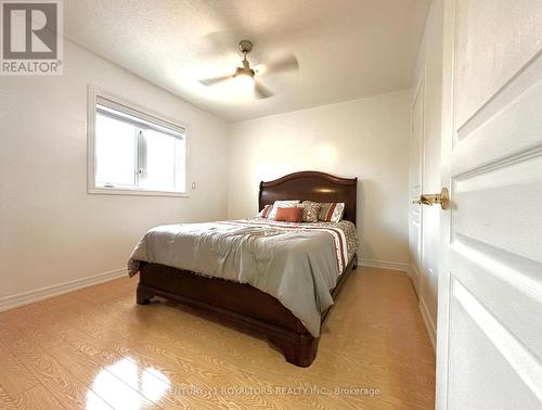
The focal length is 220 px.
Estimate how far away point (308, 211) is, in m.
3.060
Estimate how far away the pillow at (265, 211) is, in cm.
351.3
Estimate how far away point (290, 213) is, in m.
2.984
